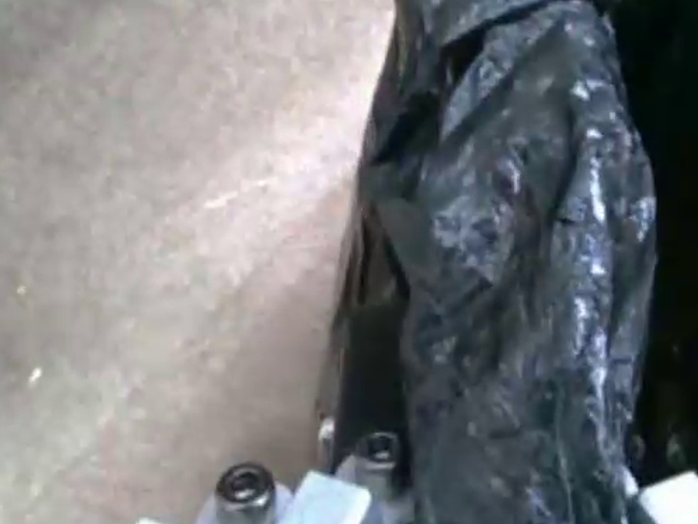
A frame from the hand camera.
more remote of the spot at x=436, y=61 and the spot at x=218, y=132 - the spot at x=218, y=132
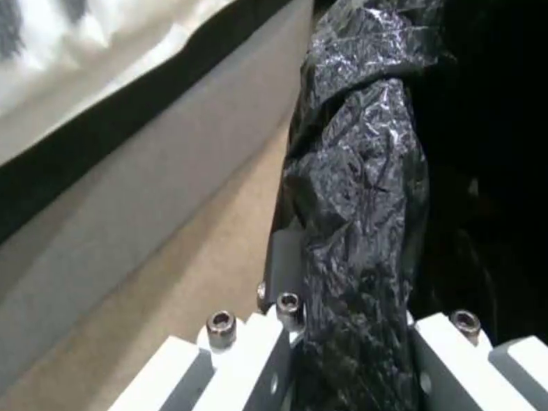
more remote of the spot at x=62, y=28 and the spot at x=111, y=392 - the spot at x=111, y=392
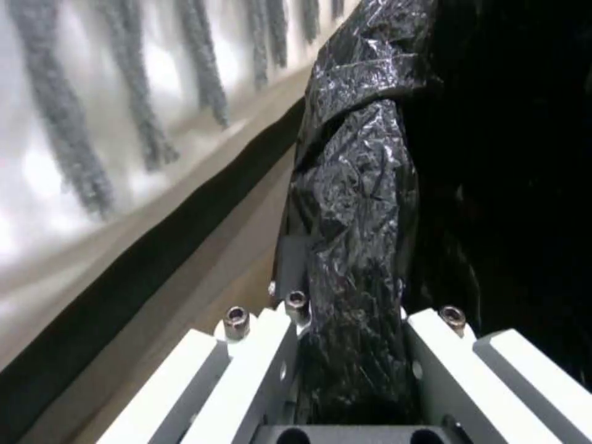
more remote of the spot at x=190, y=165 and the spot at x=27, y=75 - the spot at x=190, y=165
